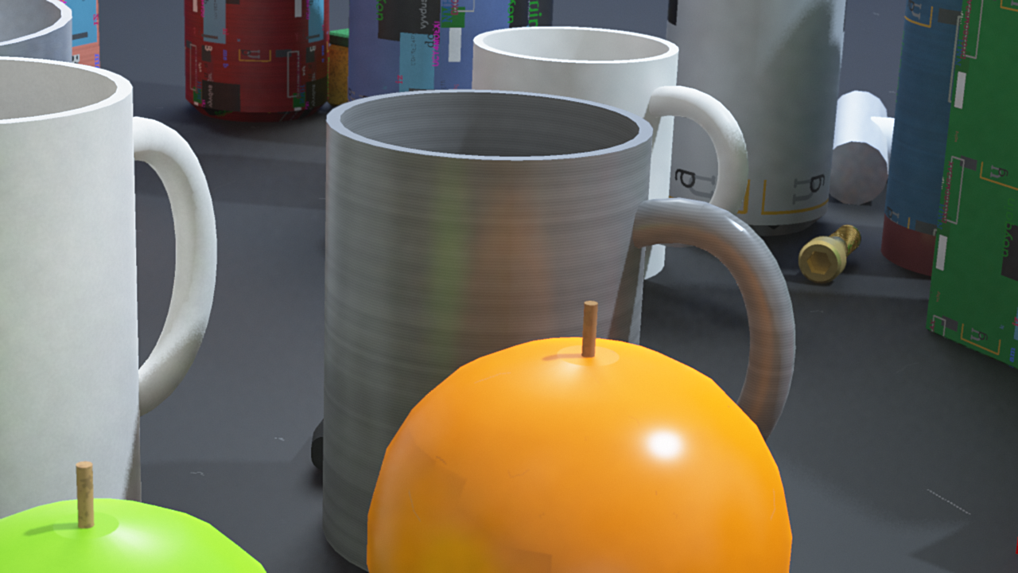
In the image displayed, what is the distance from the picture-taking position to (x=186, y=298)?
447 mm

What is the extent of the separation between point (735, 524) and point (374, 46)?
409mm

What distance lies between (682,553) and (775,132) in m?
0.390

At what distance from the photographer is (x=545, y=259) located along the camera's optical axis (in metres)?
0.385

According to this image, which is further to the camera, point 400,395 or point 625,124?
point 625,124

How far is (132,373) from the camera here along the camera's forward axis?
398mm

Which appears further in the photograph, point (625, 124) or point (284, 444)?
point (284, 444)

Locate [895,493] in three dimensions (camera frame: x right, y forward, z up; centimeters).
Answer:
(9.9, 46.9, -5.3)

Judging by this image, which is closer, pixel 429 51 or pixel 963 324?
pixel 963 324

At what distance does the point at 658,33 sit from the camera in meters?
1.145

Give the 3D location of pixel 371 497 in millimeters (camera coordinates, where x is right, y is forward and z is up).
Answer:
(-31, 408, -47)

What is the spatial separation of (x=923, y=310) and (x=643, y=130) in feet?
0.785

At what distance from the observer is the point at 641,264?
41.1 centimetres

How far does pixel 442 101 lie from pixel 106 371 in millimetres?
109

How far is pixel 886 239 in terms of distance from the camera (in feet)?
2.222

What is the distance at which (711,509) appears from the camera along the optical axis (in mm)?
317

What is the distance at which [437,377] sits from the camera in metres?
0.392

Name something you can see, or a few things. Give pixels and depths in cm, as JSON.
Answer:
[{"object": "mug", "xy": [86, 280], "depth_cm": 37.4}]
